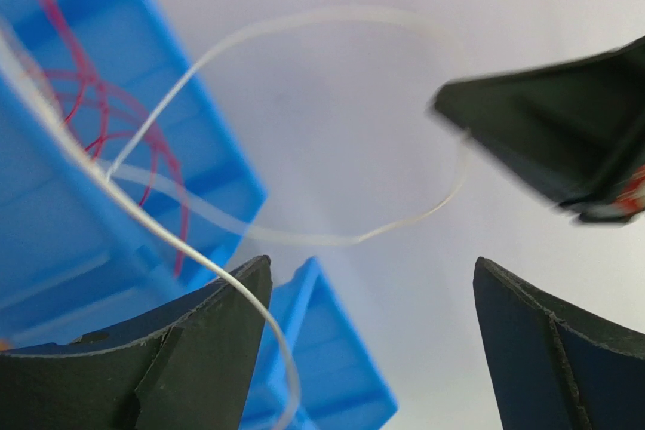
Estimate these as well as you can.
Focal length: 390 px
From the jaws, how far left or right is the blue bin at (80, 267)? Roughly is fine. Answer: 125 mm to the left
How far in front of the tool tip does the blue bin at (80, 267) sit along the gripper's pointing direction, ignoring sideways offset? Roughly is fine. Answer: about 7 mm
